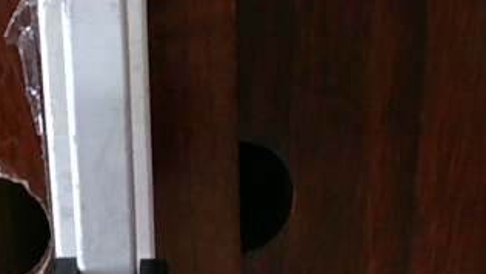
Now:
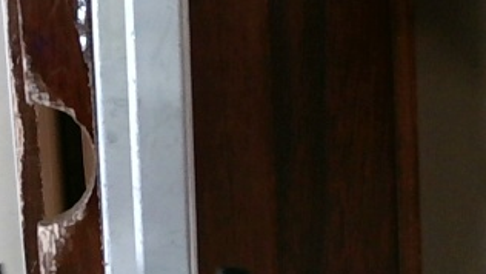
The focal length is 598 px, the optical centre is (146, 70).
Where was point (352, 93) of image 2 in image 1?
[454, 176]
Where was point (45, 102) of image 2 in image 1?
moved
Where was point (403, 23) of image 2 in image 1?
out of view
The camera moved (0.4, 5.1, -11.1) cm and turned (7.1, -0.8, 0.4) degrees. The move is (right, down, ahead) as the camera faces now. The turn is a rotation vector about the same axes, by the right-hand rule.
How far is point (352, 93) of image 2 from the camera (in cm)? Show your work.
In image 1: (454, 176)
Lens distortion: small
Without the rotation = (454, 176) rotated by (-7.1, 0.8, -0.4) degrees = (475, 253)
Parallax in y = 253 - 93 = 160 px
Pixels from centre = 253 - 70 = 183 px
Depth = (focal length × move down - pixels from centre × move ahead) / parallax = (598 × 5.1 - 183 × (-11.1)) / 160 = (3049.8 - (-2031.3)) / 160 = 5081.1 / 160 = 31.8 cm
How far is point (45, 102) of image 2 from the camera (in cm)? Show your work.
In image 1: it moved, so can't triangulate
Estimated depth ≈ 19.5 cm
